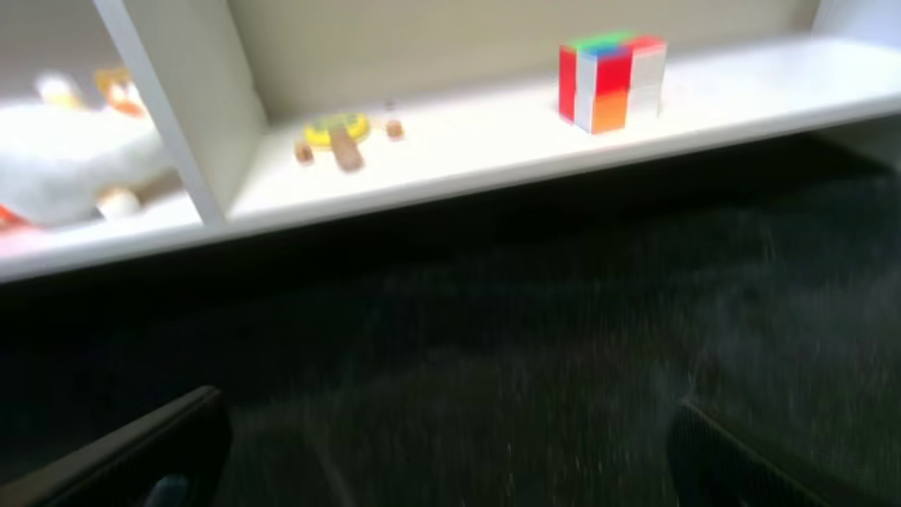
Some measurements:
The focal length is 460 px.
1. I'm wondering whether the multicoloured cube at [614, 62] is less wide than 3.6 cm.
No.
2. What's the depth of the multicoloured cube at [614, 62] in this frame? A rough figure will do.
That's 28 cm.
